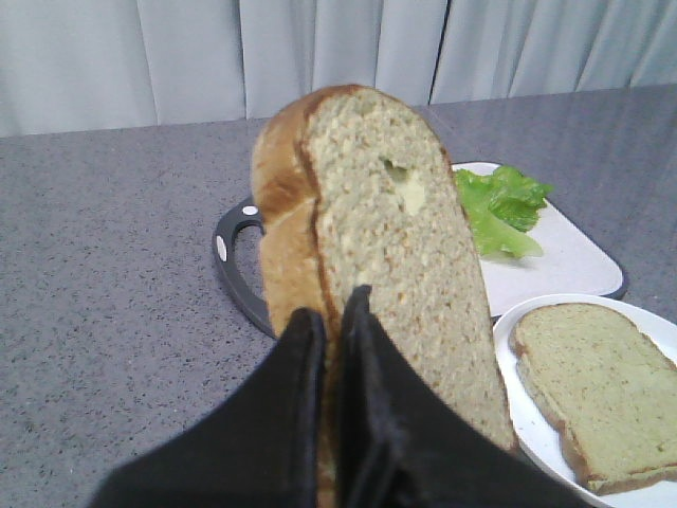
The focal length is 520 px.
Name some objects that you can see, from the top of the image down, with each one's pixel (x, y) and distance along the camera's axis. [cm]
green lettuce: [500, 207], 53.0 cm
white cutting board: [570, 261], 48.8 cm
white plate: [538, 439], 33.6 cm

